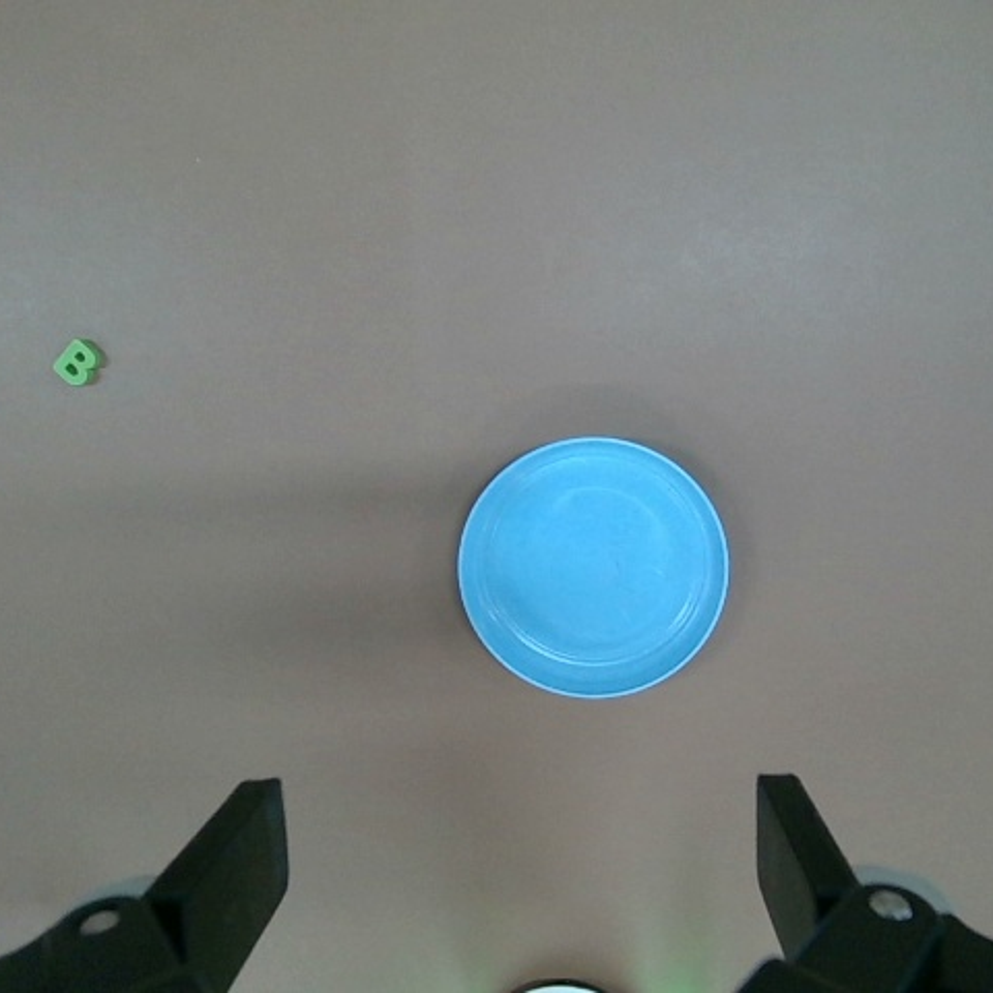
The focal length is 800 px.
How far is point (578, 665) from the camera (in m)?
0.611
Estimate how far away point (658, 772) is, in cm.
63.8
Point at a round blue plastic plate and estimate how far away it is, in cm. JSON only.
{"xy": [594, 557], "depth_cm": 60.2}
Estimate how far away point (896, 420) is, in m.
0.582
